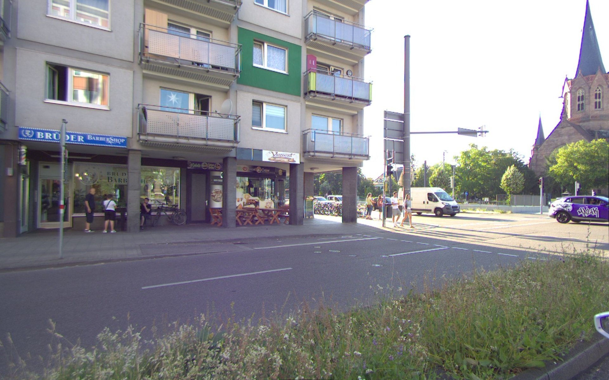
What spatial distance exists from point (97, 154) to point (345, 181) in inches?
478

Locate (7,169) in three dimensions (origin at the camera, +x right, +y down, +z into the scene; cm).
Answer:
(-970, -72, 1012)

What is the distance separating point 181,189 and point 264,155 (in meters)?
4.59

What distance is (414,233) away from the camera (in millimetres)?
12969

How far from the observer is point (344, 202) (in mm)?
17949

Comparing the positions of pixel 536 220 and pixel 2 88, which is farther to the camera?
pixel 536 220

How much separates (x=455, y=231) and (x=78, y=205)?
16.1 m

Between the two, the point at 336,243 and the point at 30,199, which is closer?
the point at 336,243

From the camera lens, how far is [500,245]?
9396 mm

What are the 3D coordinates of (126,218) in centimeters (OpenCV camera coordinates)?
(-686, 94, 1190)

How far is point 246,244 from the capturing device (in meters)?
10.1

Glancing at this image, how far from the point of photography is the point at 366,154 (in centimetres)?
1678

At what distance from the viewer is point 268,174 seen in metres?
18.3

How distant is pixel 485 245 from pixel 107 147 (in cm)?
1381

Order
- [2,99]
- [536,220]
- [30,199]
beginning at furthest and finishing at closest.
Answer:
[536,220]
[30,199]
[2,99]

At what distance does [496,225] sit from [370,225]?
6808 mm

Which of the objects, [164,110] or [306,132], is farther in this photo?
[306,132]

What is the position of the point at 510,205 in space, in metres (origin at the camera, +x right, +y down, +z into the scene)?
(20.41, 1.28, 31.35)

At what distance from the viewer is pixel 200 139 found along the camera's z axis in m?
12.4

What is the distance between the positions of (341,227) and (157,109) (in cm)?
914

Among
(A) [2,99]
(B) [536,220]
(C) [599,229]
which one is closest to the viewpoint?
(A) [2,99]

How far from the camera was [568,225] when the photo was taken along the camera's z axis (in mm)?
15823

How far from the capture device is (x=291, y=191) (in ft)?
53.0
